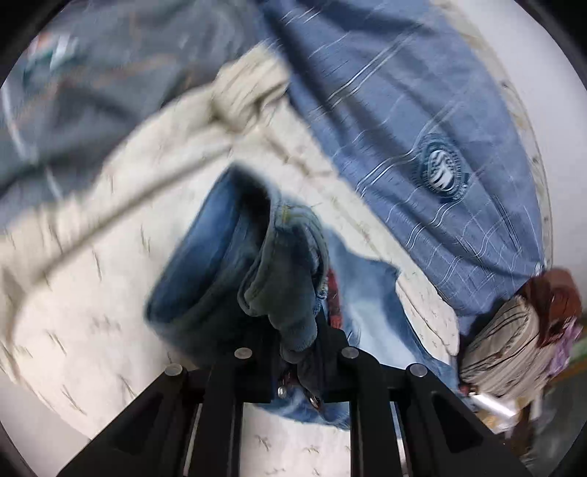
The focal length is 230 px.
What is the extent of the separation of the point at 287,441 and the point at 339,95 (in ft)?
1.522

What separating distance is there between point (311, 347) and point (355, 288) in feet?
0.560

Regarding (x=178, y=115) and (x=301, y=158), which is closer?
(x=178, y=115)

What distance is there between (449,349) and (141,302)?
2.049 ft

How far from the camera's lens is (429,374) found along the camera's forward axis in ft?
0.199

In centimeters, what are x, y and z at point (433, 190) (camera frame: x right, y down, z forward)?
(28.5, -12.3, 37.9)

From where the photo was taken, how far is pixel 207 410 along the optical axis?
49 millimetres

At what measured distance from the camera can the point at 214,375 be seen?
63 millimetres

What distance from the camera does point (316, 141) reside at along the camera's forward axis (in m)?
0.345

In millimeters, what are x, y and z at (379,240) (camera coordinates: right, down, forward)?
(147, -19, 363)

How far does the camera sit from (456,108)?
11.18 inches

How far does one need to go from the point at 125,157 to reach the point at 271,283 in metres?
0.188

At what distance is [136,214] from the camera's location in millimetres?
158

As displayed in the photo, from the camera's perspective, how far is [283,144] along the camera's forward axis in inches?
11.70

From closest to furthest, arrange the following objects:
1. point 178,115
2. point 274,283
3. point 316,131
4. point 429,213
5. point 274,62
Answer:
point 274,283 < point 178,115 < point 274,62 < point 316,131 < point 429,213

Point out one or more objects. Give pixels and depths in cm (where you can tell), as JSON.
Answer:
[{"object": "round badge", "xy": [442, 173], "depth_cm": 35.2}, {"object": "cream leaf-print sheet", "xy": [92, 301]}]

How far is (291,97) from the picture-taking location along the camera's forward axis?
0.314 metres

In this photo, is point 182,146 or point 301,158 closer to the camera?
point 182,146
